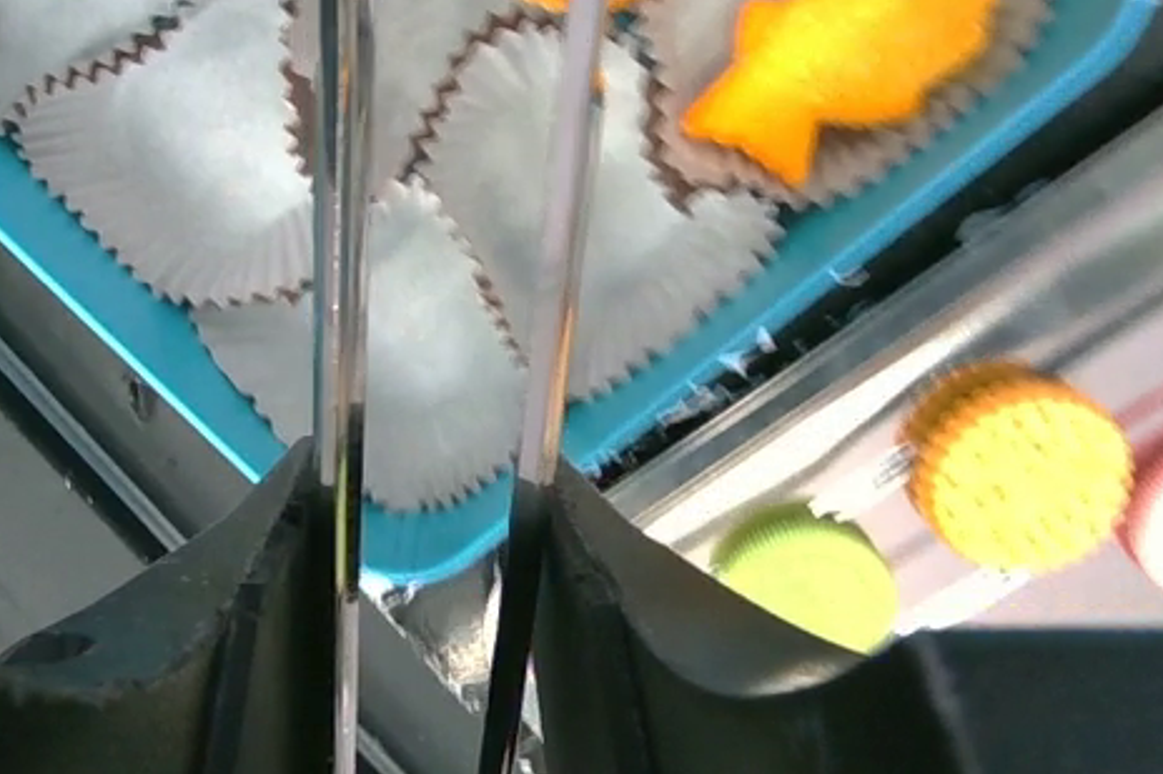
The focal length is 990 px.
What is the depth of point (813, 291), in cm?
18.2
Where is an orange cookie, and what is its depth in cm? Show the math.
Pixel: (1021, 462)
Edges: (936, 388), (1094, 546)
Apparent span = sqrt((1094 - 936)**2 + (546 - 388)**2) = 223 px
Real span ~ 5.3 cm
Depth = focal length * real span / apparent span = 990 * 5.3 / 223 = 23.5 cm
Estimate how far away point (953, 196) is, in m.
0.224
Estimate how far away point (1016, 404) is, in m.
0.226
